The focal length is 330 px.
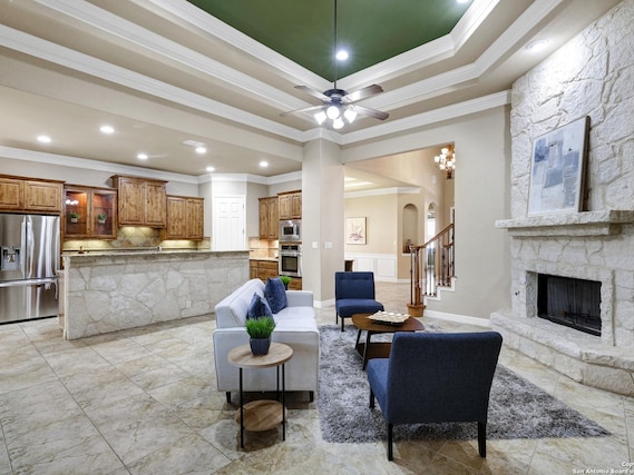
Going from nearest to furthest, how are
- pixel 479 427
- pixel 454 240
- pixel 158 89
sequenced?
1. pixel 479 427
2. pixel 158 89
3. pixel 454 240

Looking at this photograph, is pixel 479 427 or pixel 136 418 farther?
pixel 136 418

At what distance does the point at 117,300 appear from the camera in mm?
4719

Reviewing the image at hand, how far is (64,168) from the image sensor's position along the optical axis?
641 cm

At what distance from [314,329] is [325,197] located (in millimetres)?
3917

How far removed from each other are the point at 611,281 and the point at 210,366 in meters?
4.00

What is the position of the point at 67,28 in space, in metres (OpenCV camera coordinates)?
(-2.42, -2.03, 3.11)

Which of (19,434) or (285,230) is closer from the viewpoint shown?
(19,434)

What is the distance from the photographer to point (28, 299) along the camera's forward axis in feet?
17.4

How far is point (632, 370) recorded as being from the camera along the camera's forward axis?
282 centimetres

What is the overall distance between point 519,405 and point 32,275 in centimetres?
699

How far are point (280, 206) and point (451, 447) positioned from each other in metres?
6.71

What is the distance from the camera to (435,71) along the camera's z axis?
4.48 meters

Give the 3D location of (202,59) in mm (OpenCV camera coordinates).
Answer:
(-1406, -2178, 3954)

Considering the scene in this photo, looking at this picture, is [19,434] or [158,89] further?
[158,89]

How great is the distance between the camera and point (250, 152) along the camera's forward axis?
20.1ft

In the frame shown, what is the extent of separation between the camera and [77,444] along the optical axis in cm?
215

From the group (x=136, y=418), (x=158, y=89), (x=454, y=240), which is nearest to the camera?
(x=136, y=418)

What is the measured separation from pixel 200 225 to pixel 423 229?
6742 millimetres

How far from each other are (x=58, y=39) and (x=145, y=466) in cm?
400

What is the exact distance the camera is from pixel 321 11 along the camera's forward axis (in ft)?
11.4

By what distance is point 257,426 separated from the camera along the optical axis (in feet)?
7.17

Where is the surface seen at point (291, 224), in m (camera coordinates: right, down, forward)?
(-0.63, -0.33, 7.93)
